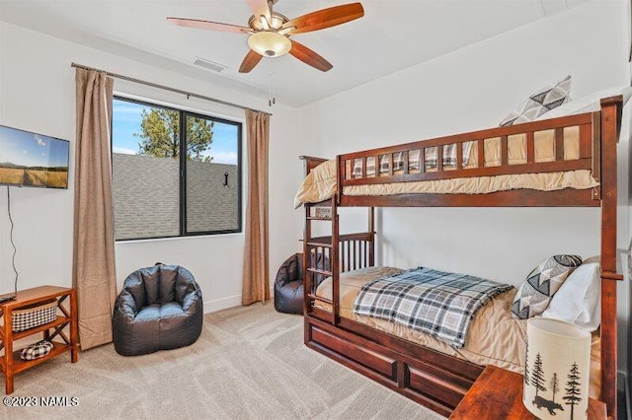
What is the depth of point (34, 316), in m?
2.29
